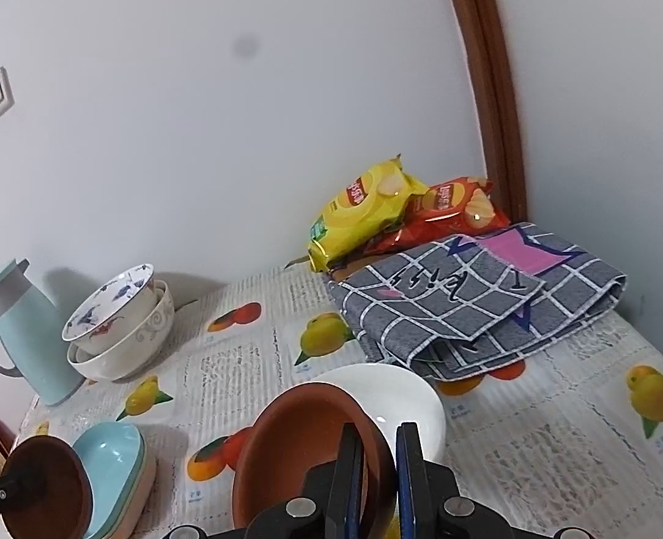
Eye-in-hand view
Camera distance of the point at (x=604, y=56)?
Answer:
Its depth is about 31.9 cm.
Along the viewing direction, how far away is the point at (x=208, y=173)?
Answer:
It's about 56.9 cm away.
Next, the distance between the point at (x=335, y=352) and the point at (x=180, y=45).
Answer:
Around 51.2 cm.
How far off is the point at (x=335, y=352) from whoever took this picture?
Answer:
39.4 cm.
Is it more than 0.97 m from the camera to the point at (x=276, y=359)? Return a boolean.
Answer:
False
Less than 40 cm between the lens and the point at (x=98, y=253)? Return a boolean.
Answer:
False
